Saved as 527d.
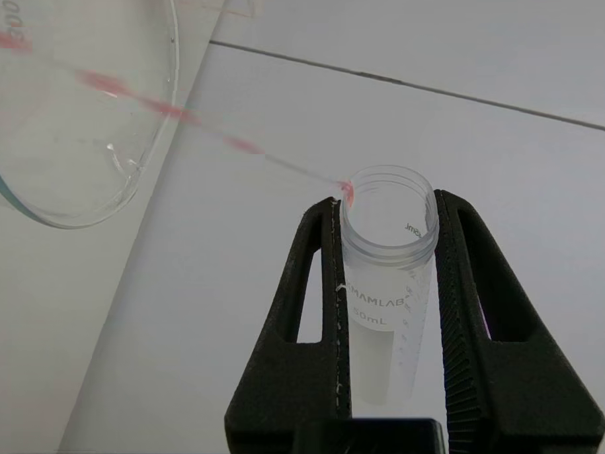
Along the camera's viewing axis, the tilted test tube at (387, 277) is 14.9 cm out.
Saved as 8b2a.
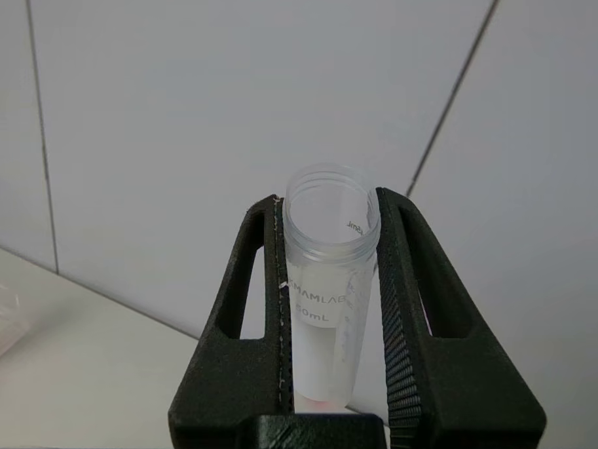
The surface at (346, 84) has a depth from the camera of 35.1 cm.
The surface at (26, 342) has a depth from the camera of 50.1 cm.
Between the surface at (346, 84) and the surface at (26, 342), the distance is 46.9 cm.
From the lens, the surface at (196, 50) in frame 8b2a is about 37.5 cm away.
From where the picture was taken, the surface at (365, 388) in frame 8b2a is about 51.9 cm away.
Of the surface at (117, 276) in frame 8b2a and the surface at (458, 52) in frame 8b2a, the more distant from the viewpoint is the surface at (117, 276) in frame 8b2a.
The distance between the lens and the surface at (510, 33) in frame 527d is 42.9 cm.
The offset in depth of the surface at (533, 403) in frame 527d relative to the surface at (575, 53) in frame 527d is -33.5 cm.
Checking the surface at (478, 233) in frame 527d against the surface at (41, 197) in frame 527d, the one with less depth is the surface at (478, 233) in frame 527d.
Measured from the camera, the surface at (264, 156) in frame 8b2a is 40.7 cm away.
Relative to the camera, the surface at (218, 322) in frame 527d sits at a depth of 36.9 cm.
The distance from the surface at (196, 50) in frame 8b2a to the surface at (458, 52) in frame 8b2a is 21.8 cm.
